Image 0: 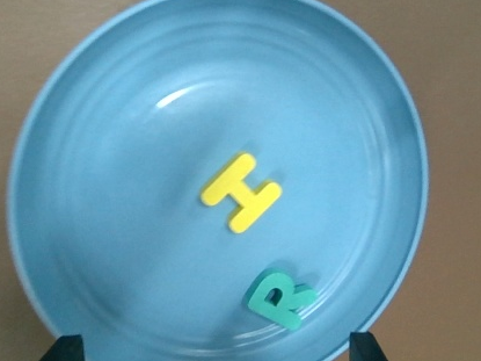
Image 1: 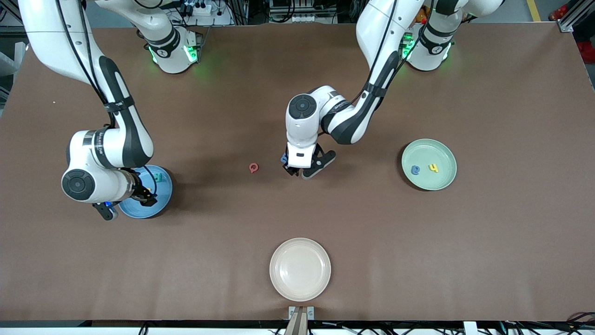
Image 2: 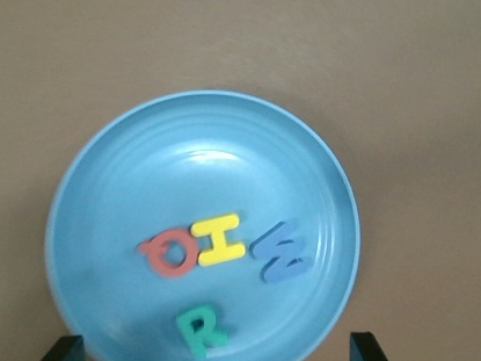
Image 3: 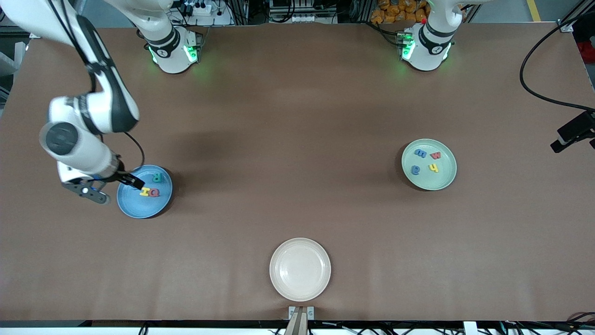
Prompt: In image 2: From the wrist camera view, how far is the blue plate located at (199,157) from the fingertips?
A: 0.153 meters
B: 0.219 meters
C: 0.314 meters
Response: A

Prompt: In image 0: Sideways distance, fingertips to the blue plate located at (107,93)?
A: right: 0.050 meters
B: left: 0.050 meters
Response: B

